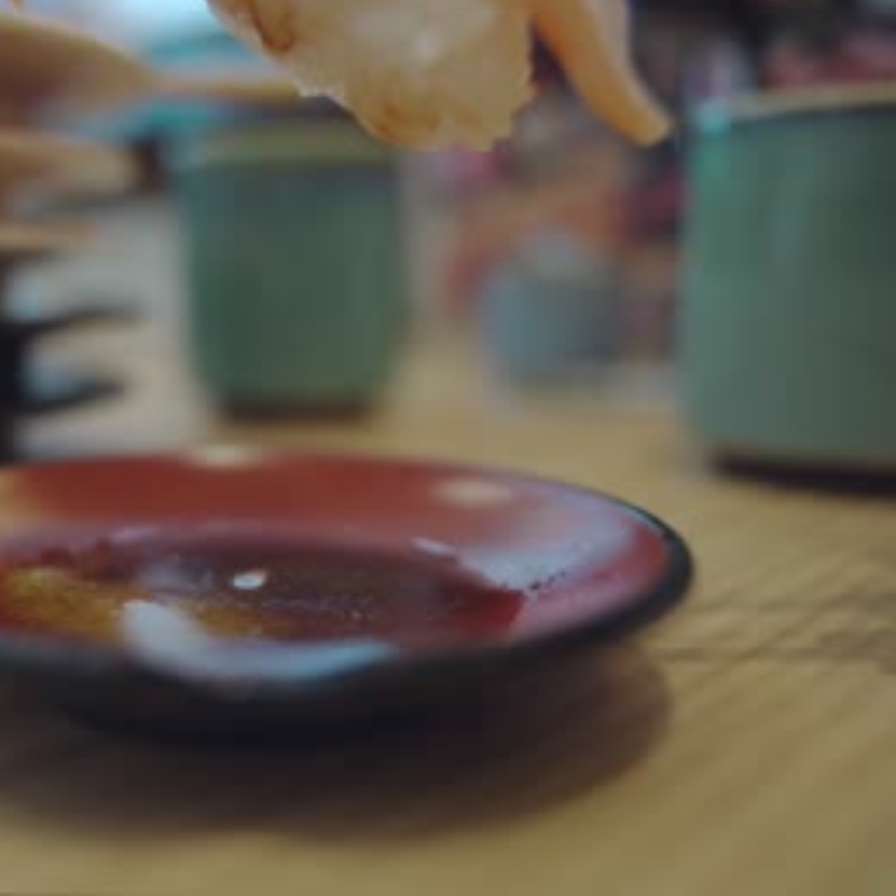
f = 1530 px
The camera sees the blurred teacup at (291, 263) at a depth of 0.380m.
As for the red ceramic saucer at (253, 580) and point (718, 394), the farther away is point (718, 394).
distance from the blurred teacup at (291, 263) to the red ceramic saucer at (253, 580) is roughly 0.190m
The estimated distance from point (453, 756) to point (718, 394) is 0.152m.
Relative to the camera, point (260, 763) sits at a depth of 0.160m.
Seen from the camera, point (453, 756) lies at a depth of 0.162m.
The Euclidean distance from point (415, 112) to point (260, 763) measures 0.077m.
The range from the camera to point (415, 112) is 0.178m.
